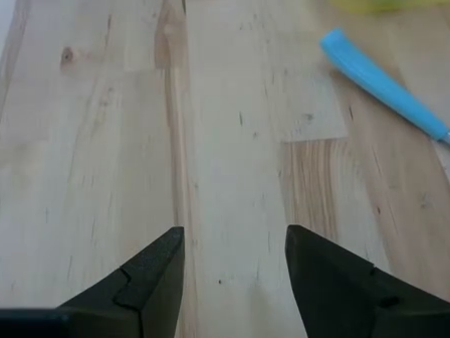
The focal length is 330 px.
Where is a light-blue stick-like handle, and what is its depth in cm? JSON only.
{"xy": [352, 62], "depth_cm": 19.0}
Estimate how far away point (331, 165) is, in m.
0.176
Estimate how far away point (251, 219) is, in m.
0.165
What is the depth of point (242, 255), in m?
0.157
